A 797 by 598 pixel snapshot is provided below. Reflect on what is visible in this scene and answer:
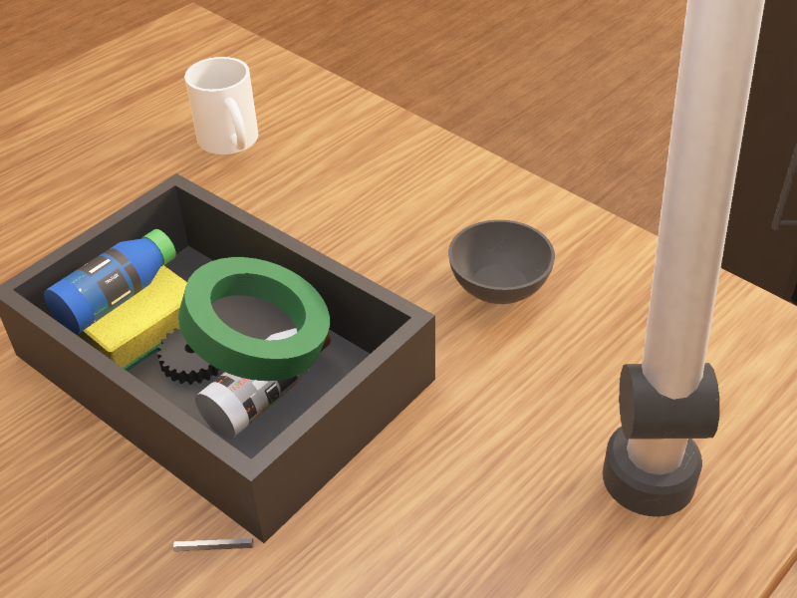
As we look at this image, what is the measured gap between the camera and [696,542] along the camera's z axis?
2.367ft

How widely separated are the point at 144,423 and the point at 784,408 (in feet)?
1.64

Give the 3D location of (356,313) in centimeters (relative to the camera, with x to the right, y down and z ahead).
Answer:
(-3.5, 1.2, 83.6)

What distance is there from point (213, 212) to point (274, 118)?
25.9cm

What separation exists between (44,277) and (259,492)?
29.0 cm

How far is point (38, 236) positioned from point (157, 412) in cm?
34.7

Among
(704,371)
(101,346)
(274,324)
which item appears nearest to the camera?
(704,371)

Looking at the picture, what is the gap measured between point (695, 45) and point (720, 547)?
1.182 ft

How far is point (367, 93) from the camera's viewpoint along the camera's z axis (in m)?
1.16

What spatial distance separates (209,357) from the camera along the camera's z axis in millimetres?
755

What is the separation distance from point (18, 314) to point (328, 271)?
24.7 cm

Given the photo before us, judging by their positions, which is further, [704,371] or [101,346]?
[101,346]

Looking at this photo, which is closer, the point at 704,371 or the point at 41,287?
the point at 704,371

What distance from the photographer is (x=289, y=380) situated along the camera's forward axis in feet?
2.64

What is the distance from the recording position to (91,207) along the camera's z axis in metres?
1.02

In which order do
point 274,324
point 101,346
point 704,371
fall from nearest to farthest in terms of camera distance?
point 704,371
point 101,346
point 274,324

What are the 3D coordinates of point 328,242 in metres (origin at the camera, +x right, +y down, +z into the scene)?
(-0.067, -0.054, 0.968)

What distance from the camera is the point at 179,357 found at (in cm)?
84.2

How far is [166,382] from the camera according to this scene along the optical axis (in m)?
0.84

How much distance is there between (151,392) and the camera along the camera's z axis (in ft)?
2.42

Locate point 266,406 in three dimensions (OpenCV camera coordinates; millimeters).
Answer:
(-103, 84, 794)

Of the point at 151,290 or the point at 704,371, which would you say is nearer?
the point at 704,371

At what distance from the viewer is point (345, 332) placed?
2.838 ft
